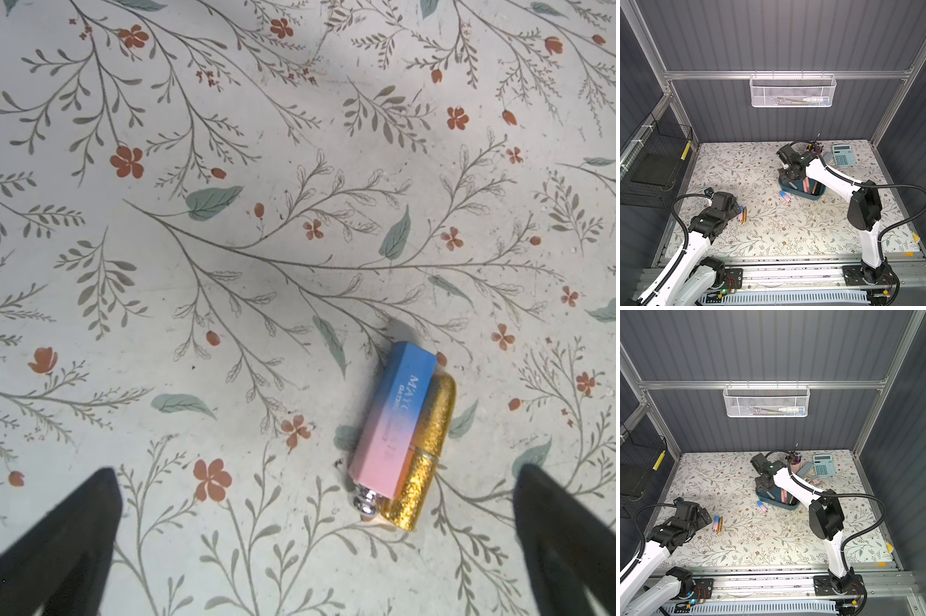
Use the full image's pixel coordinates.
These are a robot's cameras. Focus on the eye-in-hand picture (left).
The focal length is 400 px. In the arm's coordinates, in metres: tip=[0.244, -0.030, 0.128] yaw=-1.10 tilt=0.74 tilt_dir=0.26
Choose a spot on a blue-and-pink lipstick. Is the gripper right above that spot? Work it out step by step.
Blue-and-pink lipstick: pixel (392, 423)
Spot straight below the gripper: (271, 424)
Error right in the image ≈ 0.058 m
Error up in the image ≈ 0.002 m
Image right, in the arm's axes = (cos(yaw), sin(yaw)) = (cos(-1.10), sin(-1.10)) = (0.454, -0.891)
Image up, in the arm's axes = (-sin(yaw), cos(yaw)) = (0.891, 0.454)
Move = error right · image right + error up · image up = 0.058 · (0.454, -0.891) + 0.002 · (0.891, 0.454) = (0.028, -0.051) m
New position = tip + move = (0.244, -0.030) + (0.028, -0.051) = (0.272, -0.081) m
Length of the move = √(0.028² + (-0.051)²) = 0.058 m
Lined up (within 0.02 m)? 0.058 ≥ 0.02, so no
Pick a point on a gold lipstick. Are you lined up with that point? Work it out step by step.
Gold lipstick: pixel (421, 459)
Spot straight below the gripper: (271, 424)
Error right in the image ≈ 0.073 m
Error up in the image ≈ -0.015 m
Image right, in the arm's axes = (cos(yaw), sin(yaw)) = (cos(-1.10), sin(-1.10)) = (0.454, -0.891)
Image up, in the arm's axes = (-sin(yaw), cos(yaw)) = (0.891, 0.454)
Move = error right · image right + error up · image up = 0.073 · (0.454, -0.891) + (-0.015) · (0.891, 0.454) = (0.020, -0.072) m
New position = tip + move = (0.244, -0.030) + (0.020, -0.072) = (0.264, -0.102) m
Length of the move = √(0.020² + (-0.072)²) = 0.075 m
Lined up (within 0.02 m)? 0.075 ≥ 0.02, so no
